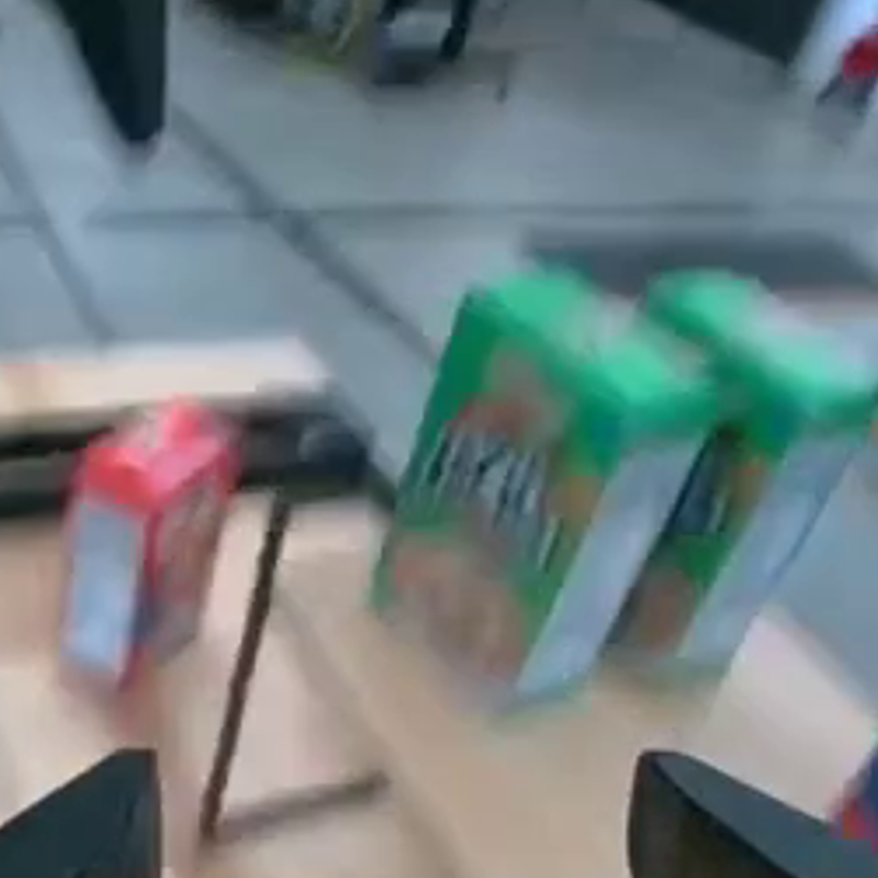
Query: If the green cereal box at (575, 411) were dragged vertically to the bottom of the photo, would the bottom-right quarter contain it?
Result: Yes
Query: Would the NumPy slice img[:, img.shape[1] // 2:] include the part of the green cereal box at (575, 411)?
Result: Yes
